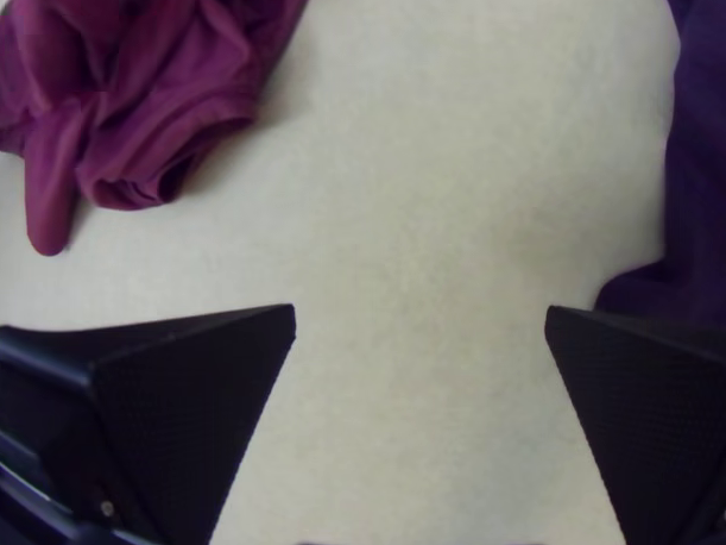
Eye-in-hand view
Camera-to-spot at <379, 267> range? Use cm. Tell me briefly.
Answer: Estimated at 18.7 cm.
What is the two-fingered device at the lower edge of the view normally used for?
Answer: It is normally used for grasping, holding and moving objects.
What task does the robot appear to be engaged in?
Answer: Handling or folding fabric items
If I drew a straight line from the spot at <149, 94> to the spot at <443, 440>, how long would it be? Use cm. Answer in a sentence.
Answer: It's about 22.4 cm.
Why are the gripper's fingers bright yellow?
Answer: The gripper's fingers are not bright yellow; they are black.
Let me know whether the spot at <149, 94> is farther from the camera than 40 cm. Return a boolean.
Answer: False
